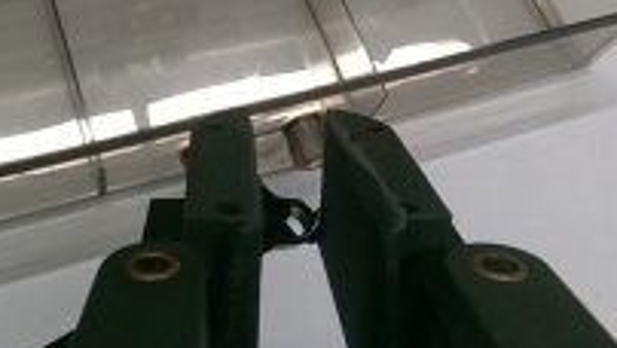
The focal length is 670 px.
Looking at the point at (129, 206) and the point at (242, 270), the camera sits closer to the point at (242, 270).
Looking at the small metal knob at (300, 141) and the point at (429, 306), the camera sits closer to the point at (429, 306).
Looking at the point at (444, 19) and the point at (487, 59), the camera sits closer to the point at (487, 59).
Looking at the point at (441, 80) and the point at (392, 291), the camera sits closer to the point at (392, 291).
